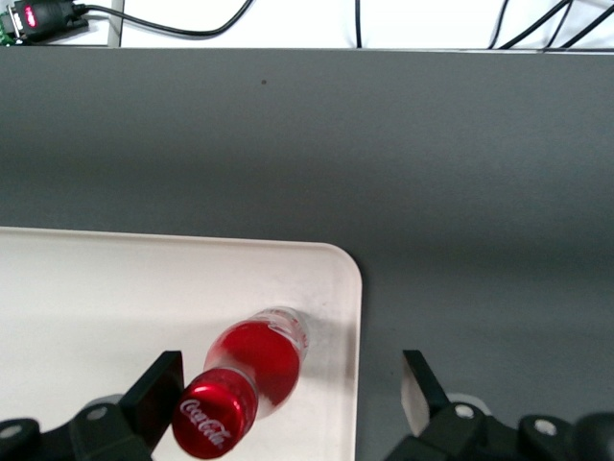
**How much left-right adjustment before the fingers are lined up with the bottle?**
1.5 cm left

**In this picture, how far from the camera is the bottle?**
approx. 14.2 cm

